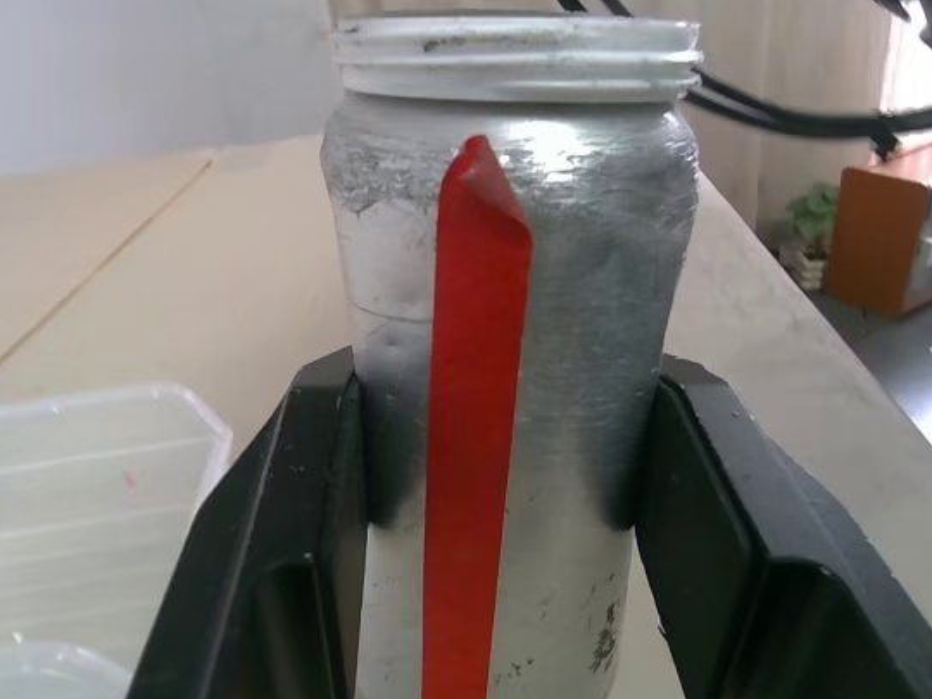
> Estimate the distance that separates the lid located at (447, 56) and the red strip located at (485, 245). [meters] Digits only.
0.019
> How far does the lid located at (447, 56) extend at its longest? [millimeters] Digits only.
37
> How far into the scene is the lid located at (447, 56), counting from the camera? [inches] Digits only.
2.5
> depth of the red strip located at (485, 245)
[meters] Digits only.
0.066
